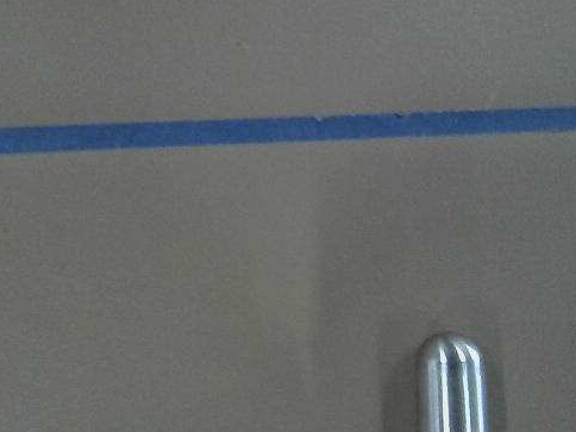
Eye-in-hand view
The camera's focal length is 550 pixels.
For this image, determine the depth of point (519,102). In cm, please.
21.7 cm.
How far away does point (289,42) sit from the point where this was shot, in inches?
8.4 in.
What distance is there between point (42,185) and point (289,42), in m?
0.105 m.
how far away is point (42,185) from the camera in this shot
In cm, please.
20.4 cm.
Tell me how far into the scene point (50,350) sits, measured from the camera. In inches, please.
7.9 in.
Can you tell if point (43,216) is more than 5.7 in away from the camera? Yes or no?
Yes.
